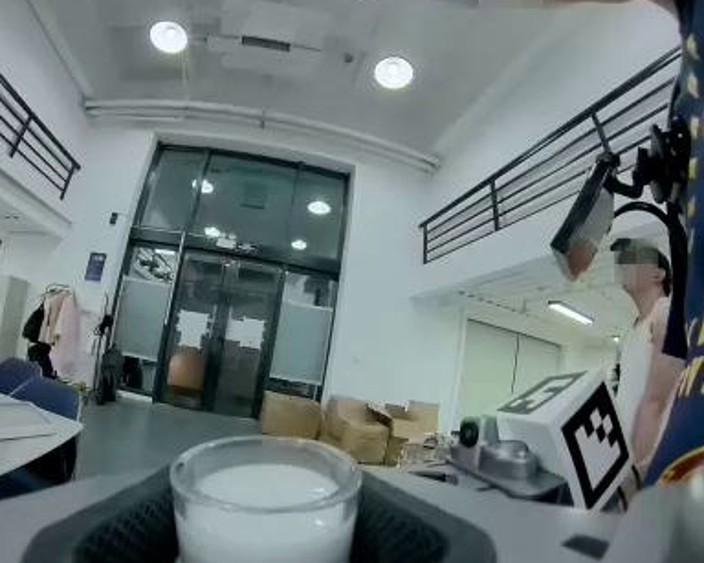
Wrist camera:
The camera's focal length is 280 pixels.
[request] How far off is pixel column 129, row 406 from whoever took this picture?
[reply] 8.8 ft.
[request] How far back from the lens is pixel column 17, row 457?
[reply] 0.8 ft.
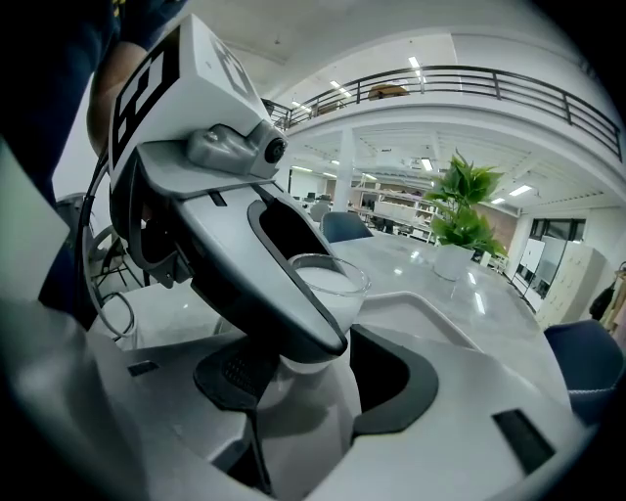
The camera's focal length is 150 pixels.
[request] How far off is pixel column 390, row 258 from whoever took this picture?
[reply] 1.4 ft.
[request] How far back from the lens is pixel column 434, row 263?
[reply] 1.2 ft.
